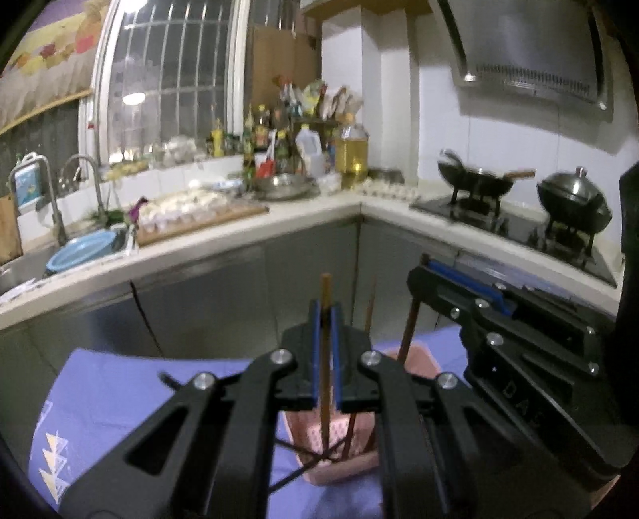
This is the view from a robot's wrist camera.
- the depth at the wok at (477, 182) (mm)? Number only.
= 644
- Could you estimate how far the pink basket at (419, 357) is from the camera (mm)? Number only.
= 247
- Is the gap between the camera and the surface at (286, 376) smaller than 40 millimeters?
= no
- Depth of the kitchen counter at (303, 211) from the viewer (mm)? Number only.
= 737
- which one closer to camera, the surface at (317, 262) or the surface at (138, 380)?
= surface at (138, 380)
